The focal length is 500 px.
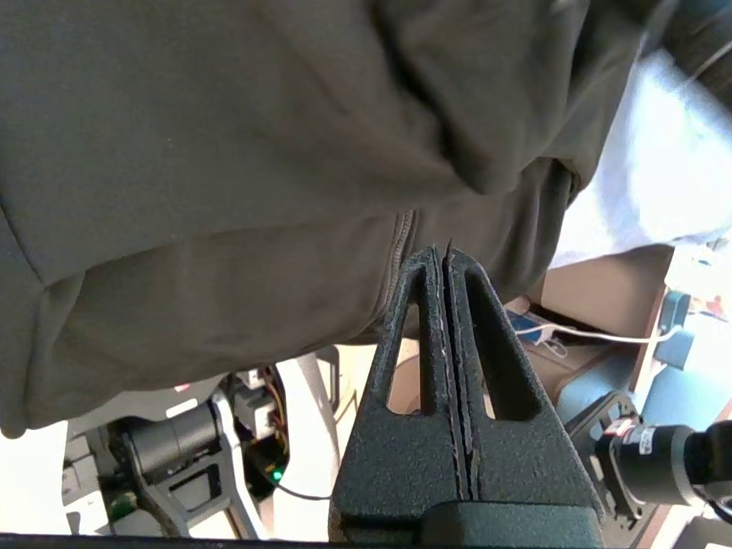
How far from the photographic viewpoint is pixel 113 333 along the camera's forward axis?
24.5 centimetres

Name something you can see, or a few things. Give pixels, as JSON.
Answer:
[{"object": "zip", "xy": [396, 258]}]

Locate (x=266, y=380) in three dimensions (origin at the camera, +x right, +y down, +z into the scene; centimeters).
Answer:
(-17.1, 18.3, 86.9)

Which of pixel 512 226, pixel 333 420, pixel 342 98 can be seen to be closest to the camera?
pixel 342 98

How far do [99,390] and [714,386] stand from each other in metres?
1.687

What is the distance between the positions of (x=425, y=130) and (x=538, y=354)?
1.451 m

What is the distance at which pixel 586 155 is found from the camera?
45.2 cm

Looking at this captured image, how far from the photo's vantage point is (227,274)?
0.288 m

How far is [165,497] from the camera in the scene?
0.719 meters

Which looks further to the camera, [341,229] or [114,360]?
[341,229]

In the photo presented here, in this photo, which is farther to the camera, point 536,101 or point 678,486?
point 678,486

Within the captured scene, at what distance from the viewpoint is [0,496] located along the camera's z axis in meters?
0.562

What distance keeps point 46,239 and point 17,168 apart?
0.089ft

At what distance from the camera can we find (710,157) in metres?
0.902

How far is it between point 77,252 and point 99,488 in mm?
610

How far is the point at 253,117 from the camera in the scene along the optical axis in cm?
24.1

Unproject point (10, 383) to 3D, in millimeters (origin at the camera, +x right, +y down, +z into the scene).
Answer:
(-161, 49, 233)

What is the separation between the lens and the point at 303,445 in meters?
0.873
